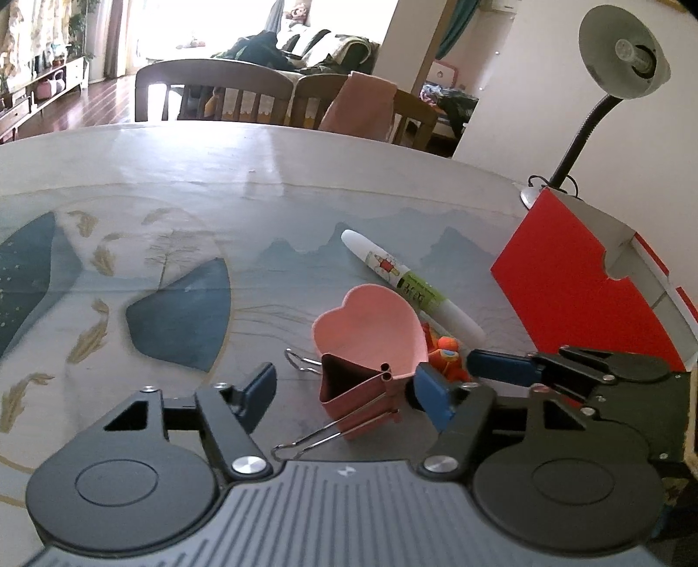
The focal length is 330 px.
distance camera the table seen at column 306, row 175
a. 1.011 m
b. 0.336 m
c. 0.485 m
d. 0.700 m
b
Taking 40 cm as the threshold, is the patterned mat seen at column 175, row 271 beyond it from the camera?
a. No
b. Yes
a
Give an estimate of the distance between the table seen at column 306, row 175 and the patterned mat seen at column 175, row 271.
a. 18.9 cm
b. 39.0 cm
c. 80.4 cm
a
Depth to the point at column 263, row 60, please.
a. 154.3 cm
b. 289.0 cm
a
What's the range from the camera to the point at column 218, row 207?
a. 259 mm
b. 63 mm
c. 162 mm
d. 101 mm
a
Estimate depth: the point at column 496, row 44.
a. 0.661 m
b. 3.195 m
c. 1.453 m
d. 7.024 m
b
